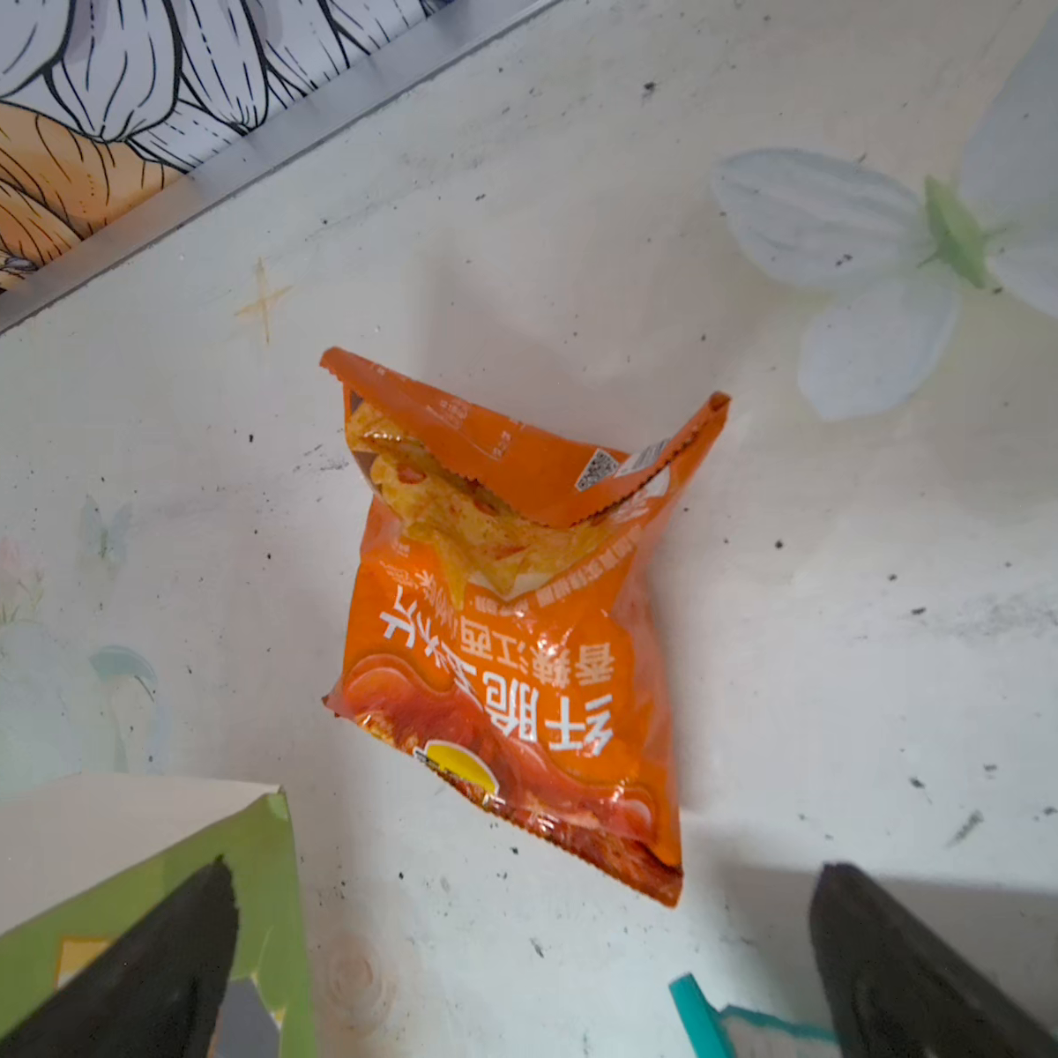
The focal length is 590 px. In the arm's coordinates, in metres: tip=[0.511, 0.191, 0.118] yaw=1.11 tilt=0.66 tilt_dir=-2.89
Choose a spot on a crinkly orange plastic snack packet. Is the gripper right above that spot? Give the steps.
Crinkly orange plastic snack packet: pixel (510, 642)
Where the gripper would land: (627, 776)
Offset right in the picture ≈ -0.023 m
Offset up in the picture ≈ 0.032 m
Picture right, in the arm's axes = (cos(yaw), sin(yaw)) = (cos(1.11), sin(1.11)) = (0.445, 0.896)
Picture up, in the arm's axes = (-sin(yaw), cos(yaw)) = (-0.896, 0.445)
Move = offset right × picture right + offset up × picture up = -0.023 × (0.445, 0.896) + 0.032 × (-0.896, 0.445) = (-0.039, -0.006) m
Goal = tip + move = (0.511, 0.191) + (-0.039, -0.006) = (0.472, 0.185) m
Distance to move = √((-0.039)² + (-0.006)²) = 0.039 m
Lined up (within 0.02 m)? 0.039 ≥ 0.02, so no
